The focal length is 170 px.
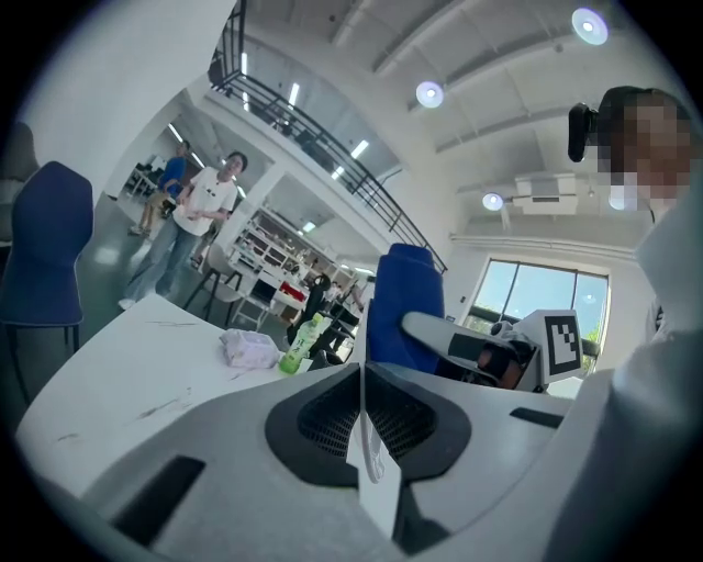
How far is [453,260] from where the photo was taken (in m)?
5.218

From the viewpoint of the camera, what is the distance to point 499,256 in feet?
13.598

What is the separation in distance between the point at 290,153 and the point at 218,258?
89.50 inches

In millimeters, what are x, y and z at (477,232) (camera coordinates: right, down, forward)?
(4101, -1674, 4826)

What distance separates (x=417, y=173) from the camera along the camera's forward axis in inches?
164.37

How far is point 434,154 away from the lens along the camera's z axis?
13.330ft

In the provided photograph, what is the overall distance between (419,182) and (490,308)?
4107 millimetres

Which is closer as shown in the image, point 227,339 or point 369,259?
point 227,339

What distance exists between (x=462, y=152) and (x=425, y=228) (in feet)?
8.292

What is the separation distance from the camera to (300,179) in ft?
8.660

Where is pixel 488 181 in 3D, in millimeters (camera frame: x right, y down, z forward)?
(3873, -2943, 3700)

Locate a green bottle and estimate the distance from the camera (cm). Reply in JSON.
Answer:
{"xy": [294, 346], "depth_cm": 48.7}

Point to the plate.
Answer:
(374, 483)

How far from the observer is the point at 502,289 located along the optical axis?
377.8 cm

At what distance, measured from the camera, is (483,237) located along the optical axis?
4258 millimetres

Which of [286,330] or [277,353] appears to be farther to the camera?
[286,330]

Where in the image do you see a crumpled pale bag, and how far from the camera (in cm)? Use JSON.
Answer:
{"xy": [252, 350], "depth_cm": 37.9}

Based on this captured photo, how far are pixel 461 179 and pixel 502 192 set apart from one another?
1317mm

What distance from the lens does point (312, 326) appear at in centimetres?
50.2

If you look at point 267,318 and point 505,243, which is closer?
point 267,318
